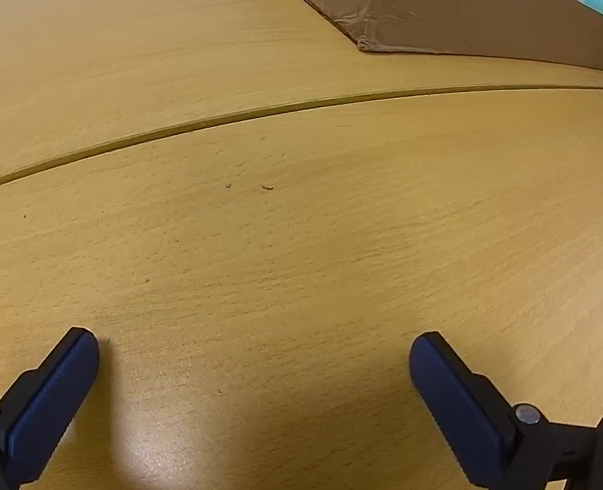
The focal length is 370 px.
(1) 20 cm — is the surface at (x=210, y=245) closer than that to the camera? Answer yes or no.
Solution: Yes
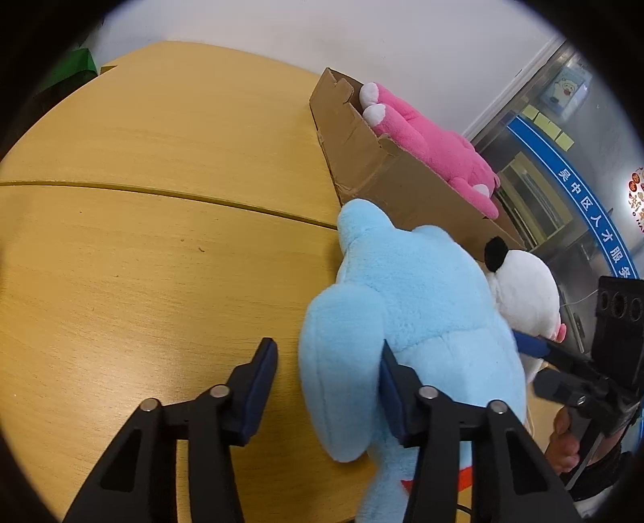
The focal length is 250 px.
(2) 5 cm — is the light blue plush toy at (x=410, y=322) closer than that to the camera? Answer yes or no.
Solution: No
